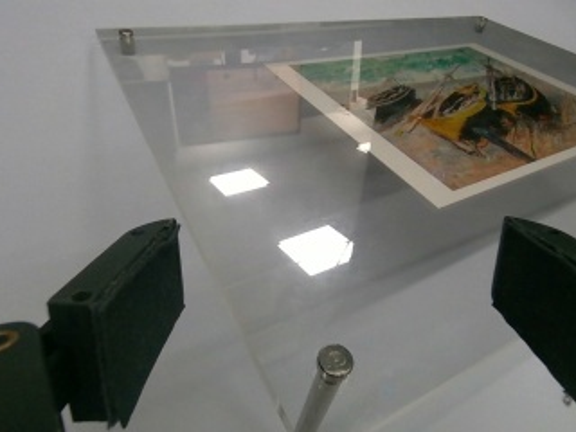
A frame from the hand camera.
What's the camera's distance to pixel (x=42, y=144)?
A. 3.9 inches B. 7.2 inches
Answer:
B
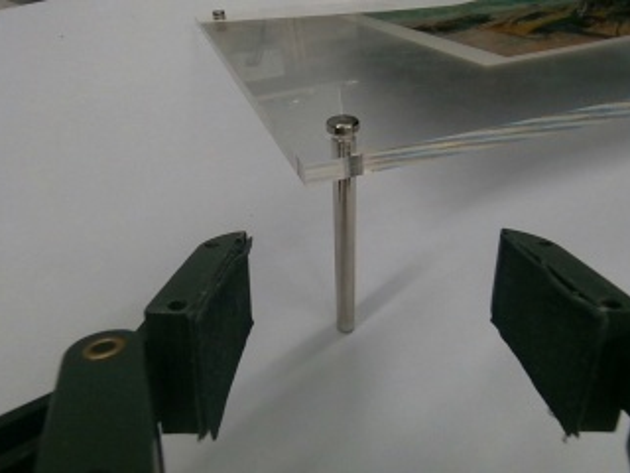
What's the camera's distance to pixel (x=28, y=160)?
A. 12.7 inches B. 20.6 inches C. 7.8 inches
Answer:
C
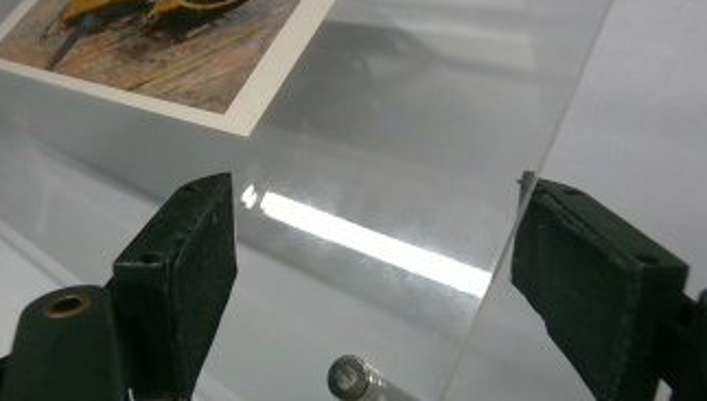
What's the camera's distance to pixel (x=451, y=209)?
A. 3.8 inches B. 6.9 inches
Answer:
B
